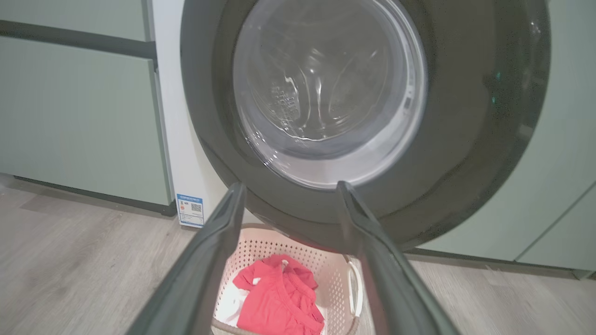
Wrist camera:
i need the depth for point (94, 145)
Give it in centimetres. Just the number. 54.5
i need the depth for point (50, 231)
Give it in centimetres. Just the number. 61.1
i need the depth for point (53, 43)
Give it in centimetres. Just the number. 42.2
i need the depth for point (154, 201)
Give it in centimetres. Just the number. 64.2
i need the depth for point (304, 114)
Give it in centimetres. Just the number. 50.0
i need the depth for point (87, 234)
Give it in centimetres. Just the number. 62.7
